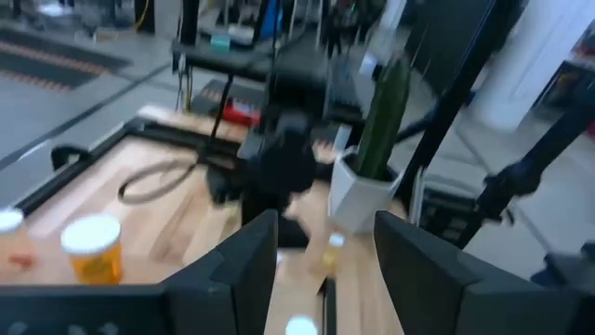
> Shift the hand to face the white cap seen at (89, 236): how much over and up or down?
Left 7.8in, down 3.5in
> Am I, at my fingertips, closer than 6in to the small medicine bottle seen at (17, 251)? Return a boolean.
False
> What's the remaining forward stroke to the white cap seen at (89, 236)?
Approximately 5.1in
